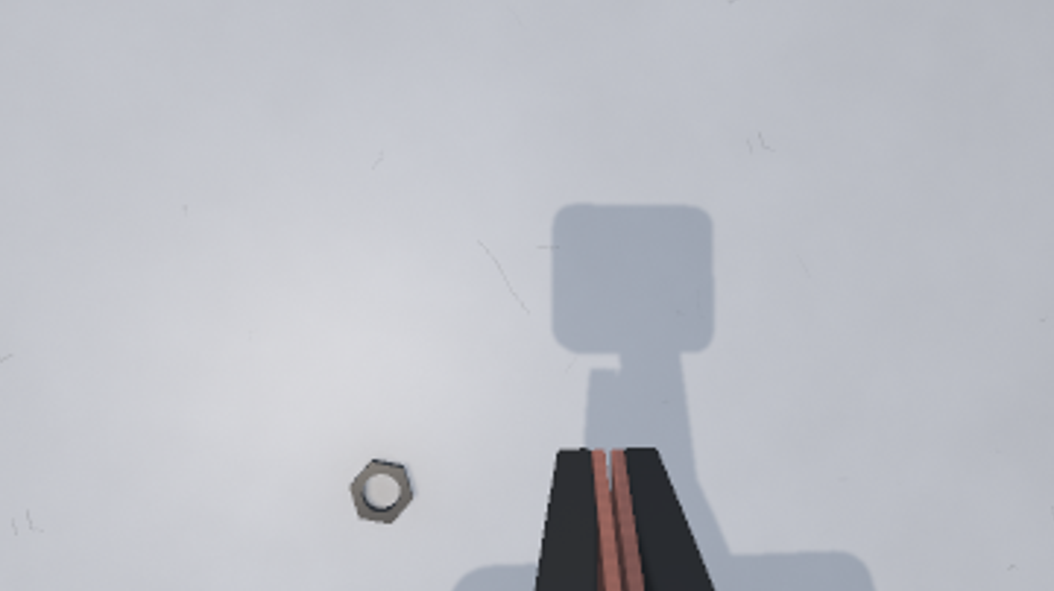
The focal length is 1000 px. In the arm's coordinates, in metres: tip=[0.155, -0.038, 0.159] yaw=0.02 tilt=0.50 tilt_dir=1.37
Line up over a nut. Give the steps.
Nut: pixel (382, 510)
Going straight down, the gripper lands at: (511, 407)
Gap right in the picture ≈ -0.039 m
Gap up in the picture ≈ -0.028 m
Picture right, in the arm's axes = (cos(yaw), sin(yaw)) = (cos(0.02), sin(0.02)) = (1.000, 0.020)
Picture up, in the arm's axes = (-sin(yaw), cos(yaw)) = (-0.020, 1.000)
Move = gap right * picture right + gap up * picture up = -0.039 * (1.000, 0.020) + (-0.028) * (-0.020, 1.000) = (-0.038, -0.029) m
Goal = tip + move = (0.155, -0.038) + (-0.038, -0.029) = (0.117, -0.067) m
Length of the move = sqrt((-0.038)^2 + (-0.029)^2) = 0.048 m
Lined up to begin with (within 0.02 m)? 0.048 >= 0.02, so no
